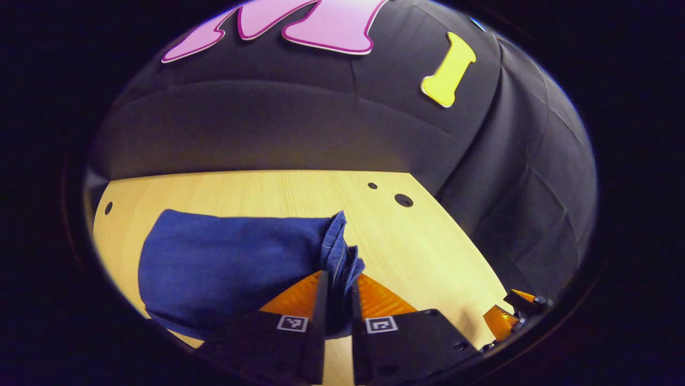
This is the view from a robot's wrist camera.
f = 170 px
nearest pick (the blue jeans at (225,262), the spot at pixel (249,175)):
The blue jeans at (225,262).
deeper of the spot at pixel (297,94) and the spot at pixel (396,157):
The spot at pixel (396,157).
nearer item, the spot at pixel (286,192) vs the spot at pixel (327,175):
The spot at pixel (286,192).
